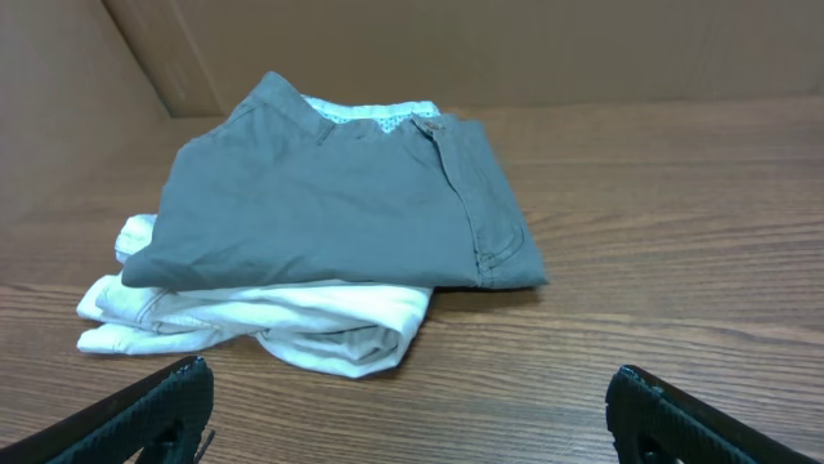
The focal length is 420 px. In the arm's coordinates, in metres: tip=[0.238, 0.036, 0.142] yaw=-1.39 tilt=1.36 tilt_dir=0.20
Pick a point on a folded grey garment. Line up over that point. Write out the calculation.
Folded grey garment: pixel (336, 193)
Where the gripper would land: below the image
Gap right in the image: about -0.069 m
Gap up in the image: about 0.225 m
Image right, in the arm's axes = (cos(yaw), sin(yaw)) = (cos(-1.39), sin(-1.39)) = (0.180, -0.984)
Image up, in the arm's axes = (-sin(yaw), cos(yaw)) = (0.984, 0.180)
Move = gap right * image right + gap up * image up = -0.069 * (0.180, -0.984) + 0.225 * (0.984, 0.180) = (0.209, 0.108) m
Target = tip + move = (0.238, 0.036) + (0.209, 0.108) = (0.447, 0.144) m
Distance to move = sqrt(0.209^2 + 0.108^2) = 0.235 m
Lined up to begin with (within 0.02 m)? 0.235 >= 0.02, so no
